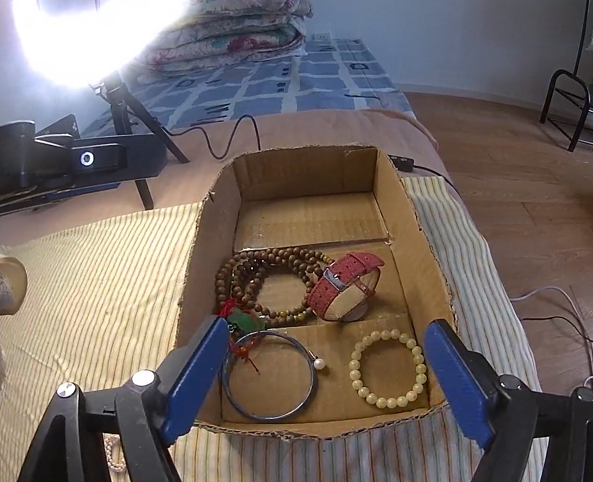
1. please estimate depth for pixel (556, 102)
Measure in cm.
118.8 centimetres from the camera.
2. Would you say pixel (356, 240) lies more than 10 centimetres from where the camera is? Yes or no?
yes
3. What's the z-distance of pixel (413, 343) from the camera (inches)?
The camera is 8.0 inches from pixel (413, 343).
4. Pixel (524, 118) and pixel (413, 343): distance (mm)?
About 1745 millimetres.
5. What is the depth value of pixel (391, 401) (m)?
Close to 0.178 metres.
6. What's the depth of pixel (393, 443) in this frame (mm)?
Maybe 165 millimetres.
